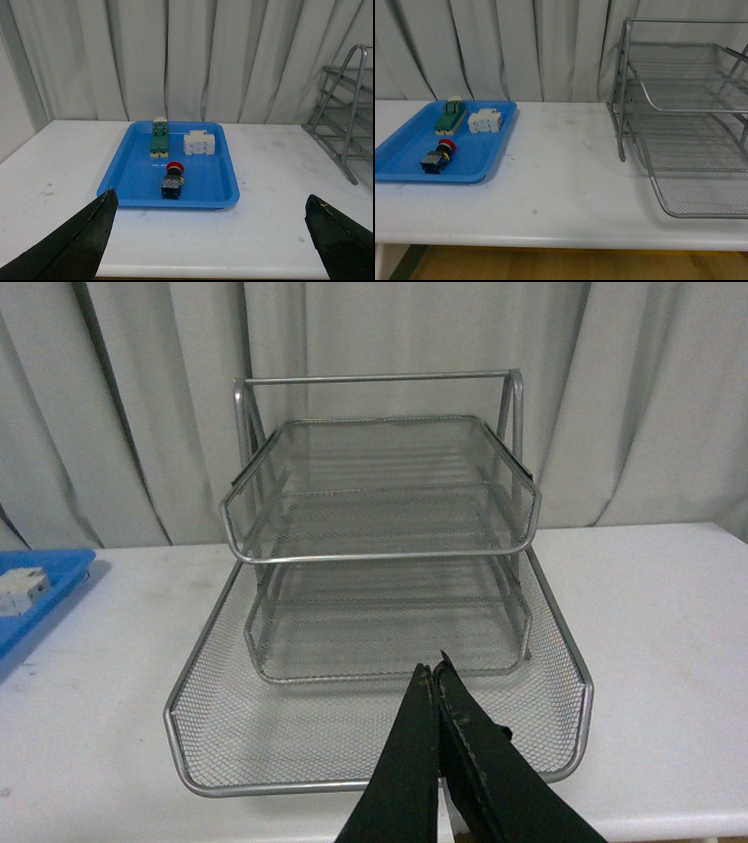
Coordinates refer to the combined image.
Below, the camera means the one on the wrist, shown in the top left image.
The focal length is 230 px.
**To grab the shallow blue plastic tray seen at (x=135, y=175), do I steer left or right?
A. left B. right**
A. left

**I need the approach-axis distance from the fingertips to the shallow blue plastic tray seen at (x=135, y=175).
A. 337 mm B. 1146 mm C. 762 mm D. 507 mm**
A. 337 mm

